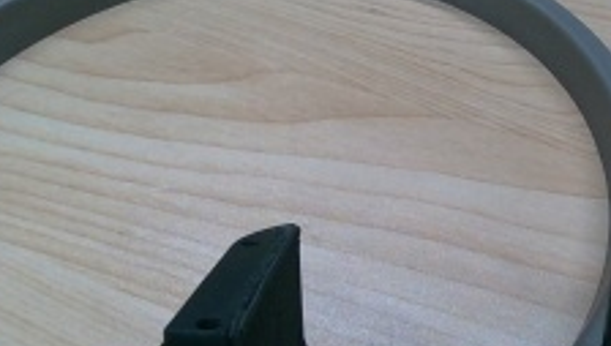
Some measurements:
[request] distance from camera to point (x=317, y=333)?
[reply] Maybe 12.9 centimeters.
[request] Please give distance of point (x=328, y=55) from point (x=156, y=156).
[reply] Somewhere around 6.3 centimeters.
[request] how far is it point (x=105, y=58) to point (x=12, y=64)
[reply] Looks like 2.9 centimeters.
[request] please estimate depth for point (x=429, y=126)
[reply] Estimated at 16.9 centimeters.
